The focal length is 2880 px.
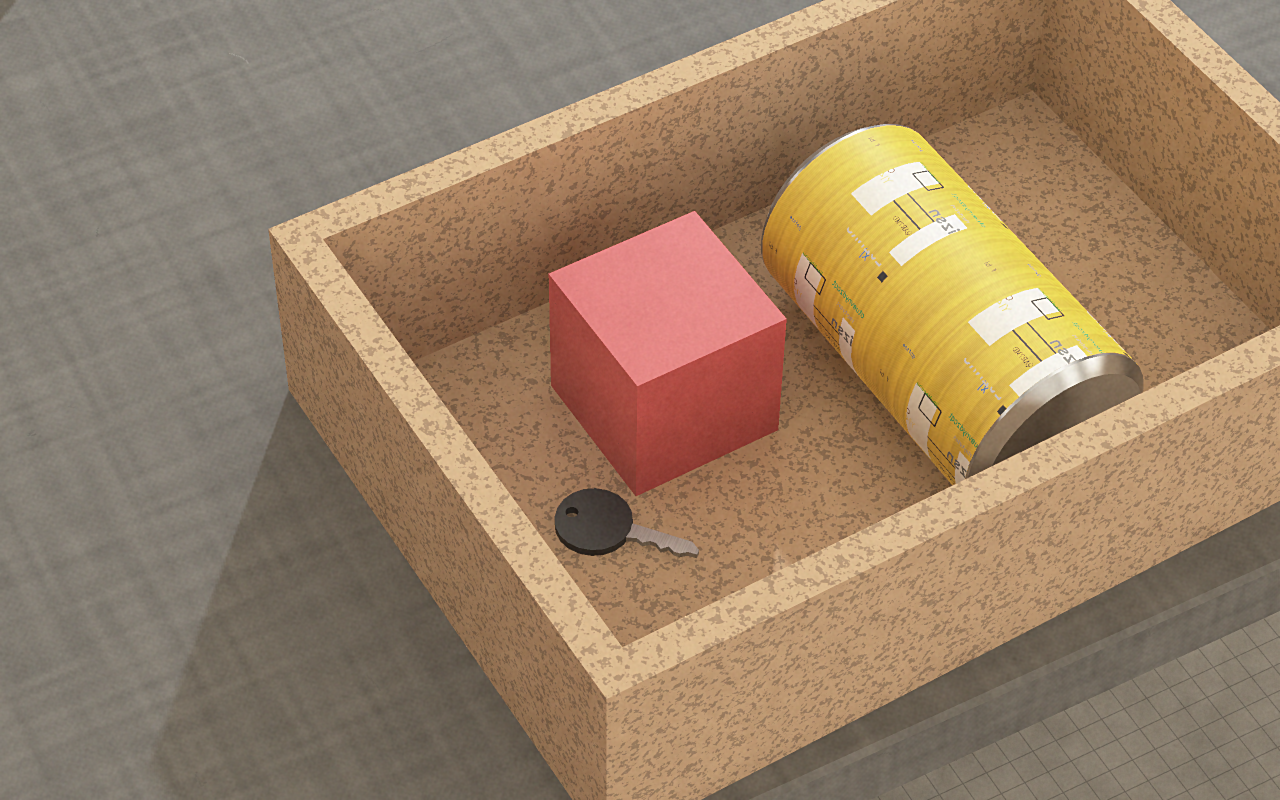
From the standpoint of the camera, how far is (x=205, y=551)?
886mm

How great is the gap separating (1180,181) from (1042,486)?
187mm

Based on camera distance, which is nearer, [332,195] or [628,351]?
[628,351]

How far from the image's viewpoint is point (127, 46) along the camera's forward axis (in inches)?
40.65

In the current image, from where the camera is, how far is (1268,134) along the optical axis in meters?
0.90

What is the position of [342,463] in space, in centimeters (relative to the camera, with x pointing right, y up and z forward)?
(-9.4, -2.0, 90.6)

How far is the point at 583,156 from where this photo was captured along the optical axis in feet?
2.98

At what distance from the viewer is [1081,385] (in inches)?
33.47

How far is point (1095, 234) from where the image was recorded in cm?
97.3

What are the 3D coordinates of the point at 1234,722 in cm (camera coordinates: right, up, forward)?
(39.4, -21.4, 190.6)

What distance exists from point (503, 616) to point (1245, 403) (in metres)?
0.23

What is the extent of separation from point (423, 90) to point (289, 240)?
166mm

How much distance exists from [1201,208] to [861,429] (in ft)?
0.46

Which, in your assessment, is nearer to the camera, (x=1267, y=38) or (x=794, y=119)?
(x=794, y=119)

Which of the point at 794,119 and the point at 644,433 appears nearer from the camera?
the point at 644,433

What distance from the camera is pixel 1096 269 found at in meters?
0.96

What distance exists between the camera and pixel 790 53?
3.051ft
